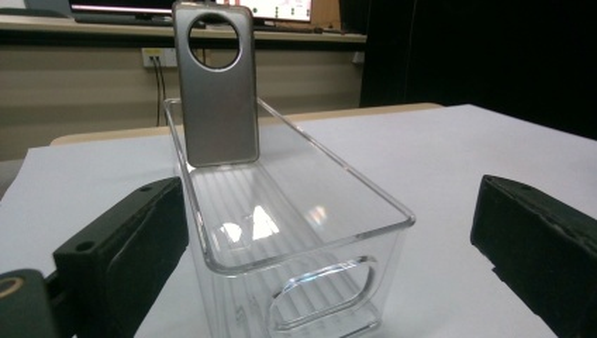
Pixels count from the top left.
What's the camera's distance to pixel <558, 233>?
I'd say 64 millimetres.
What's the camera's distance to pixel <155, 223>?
I'd say 76 millimetres.
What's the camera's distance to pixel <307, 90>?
I'd say 1829 millimetres.
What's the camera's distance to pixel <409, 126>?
I'd say 529 millimetres.
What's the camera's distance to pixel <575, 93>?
I'd say 1069 millimetres.
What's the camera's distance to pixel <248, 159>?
I'd say 350 millimetres.
